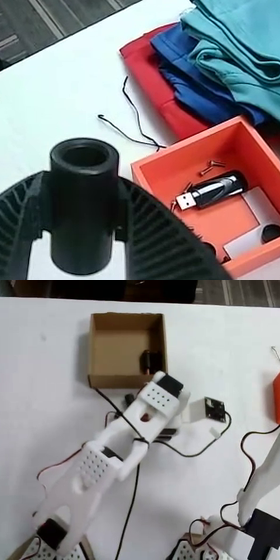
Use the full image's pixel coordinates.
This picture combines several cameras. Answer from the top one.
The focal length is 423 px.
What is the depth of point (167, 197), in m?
0.356
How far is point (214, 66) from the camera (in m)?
0.351
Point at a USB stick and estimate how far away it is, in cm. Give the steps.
Location: (209, 188)
Edges: (177, 204), (244, 179)
Size in the image = √((244 - 177)² + (204 - 179)²) = 72 px
Real size ≈ 5.8 cm
Depth = focal length × real size / size in the image = 423 × 5.8 / 72 = 34.1 cm
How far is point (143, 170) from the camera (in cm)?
33.3
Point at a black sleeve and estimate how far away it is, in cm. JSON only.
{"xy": [84, 225], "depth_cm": 13.0}
